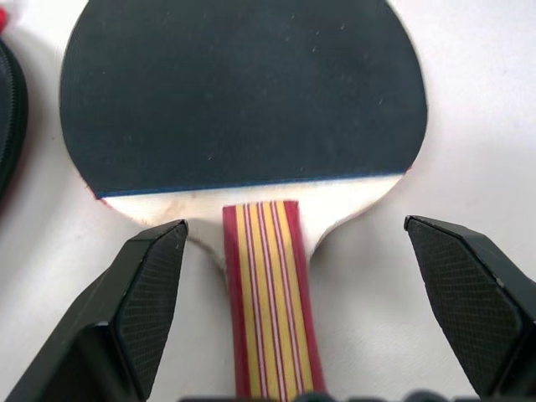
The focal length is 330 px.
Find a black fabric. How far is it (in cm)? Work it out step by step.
Position in the image: (199, 94)
Endpoints: (61, 97), (425, 97)
Span in pixels = 425 − 61 = 364 px
True span ≈ 15.8 cm
Distance from the camera = focal length × true span ÷ span in pixels = 330 × 15.8 ÷ 364 = 14.3 cm
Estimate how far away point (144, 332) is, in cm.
6.9
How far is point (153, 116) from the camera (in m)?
0.131
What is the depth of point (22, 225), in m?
0.129
